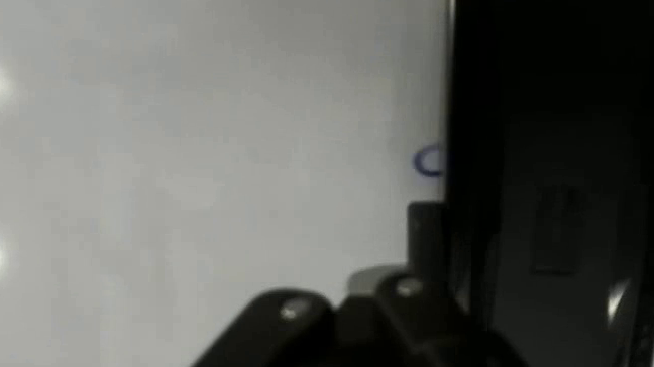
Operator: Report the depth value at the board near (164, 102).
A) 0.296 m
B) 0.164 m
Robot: B)
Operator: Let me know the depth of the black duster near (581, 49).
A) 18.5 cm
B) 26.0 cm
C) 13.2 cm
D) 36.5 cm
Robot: C)
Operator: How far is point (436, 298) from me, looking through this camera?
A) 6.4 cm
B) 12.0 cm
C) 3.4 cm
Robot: B)
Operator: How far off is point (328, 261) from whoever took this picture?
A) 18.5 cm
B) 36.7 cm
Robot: A)
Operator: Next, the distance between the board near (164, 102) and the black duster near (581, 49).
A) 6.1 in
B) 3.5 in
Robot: B)
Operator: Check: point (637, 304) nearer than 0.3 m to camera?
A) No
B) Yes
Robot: B)
